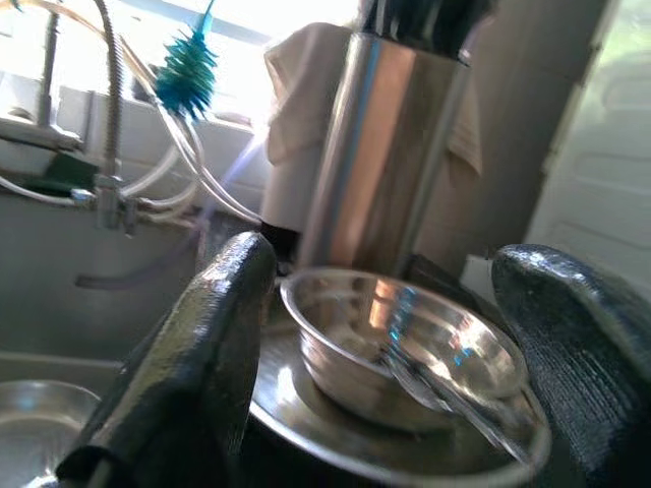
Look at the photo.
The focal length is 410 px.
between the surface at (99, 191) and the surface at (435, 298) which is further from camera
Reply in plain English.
Looking at the surface at (99, 191) and the surface at (435, 298), the one further back is the surface at (99, 191).

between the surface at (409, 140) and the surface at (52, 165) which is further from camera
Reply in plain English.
Looking at the surface at (409, 140) and the surface at (52, 165), the one further back is the surface at (52, 165).

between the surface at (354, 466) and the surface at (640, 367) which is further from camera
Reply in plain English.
Looking at the surface at (354, 466) and the surface at (640, 367), the one further back is the surface at (354, 466).

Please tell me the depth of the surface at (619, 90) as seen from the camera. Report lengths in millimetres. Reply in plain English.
The surface at (619, 90) is at a depth of 447 millimetres.

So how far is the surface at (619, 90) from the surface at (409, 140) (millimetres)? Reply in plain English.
The distance separating the surface at (619, 90) and the surface at (409, 140) is roughly 272 millimetres.

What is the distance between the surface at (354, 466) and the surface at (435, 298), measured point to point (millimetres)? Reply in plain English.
Measured in 3D, the distance from the surface at (354, 466) to the surface at (435, 298) is 171 millimetres.

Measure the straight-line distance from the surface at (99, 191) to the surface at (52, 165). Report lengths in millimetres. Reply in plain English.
Taking depth into account, the surface at (99, 191) and the surface at (52, 165) are 173 millimetres apart.

